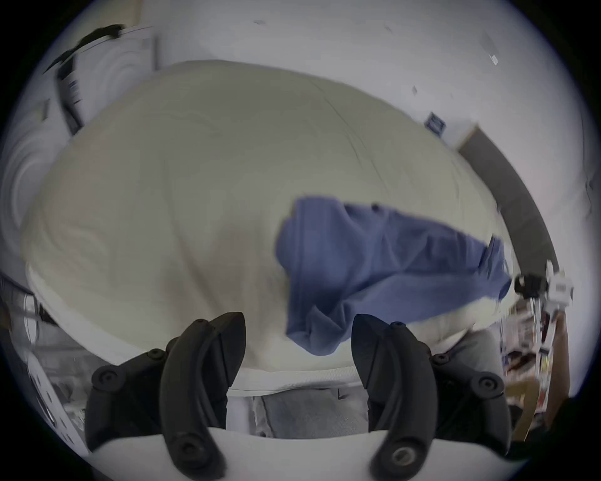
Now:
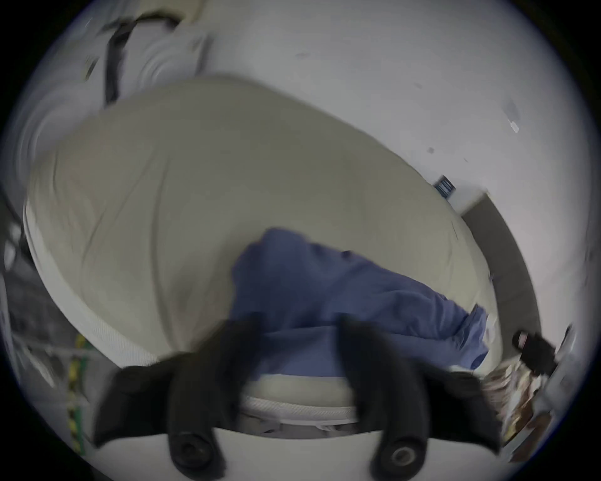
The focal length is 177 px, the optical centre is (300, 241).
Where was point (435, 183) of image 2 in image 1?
[425, 121]
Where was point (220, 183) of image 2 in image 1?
[229, 168]
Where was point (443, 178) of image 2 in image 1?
[432, 115]
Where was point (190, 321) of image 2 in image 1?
[251, 315]
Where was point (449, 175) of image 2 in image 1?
[437, 112]
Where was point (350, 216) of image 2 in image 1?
[363, 170]
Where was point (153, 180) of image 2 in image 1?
[156, 188]
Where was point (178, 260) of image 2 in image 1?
[216, 258]
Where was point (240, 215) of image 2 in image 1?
[262, 194]
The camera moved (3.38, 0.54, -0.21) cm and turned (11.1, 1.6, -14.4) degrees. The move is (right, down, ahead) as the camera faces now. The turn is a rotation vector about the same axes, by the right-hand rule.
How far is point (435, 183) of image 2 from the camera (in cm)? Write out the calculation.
In image 1: (425, 121)
Lens distortion: too large to triangulate
Estimated depth ≈ 102.7 cm
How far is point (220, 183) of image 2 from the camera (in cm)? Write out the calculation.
In image 1: (229, 168)
Lens distortion: too large to triangulate
Estimated depth ≈ 22.3 cm
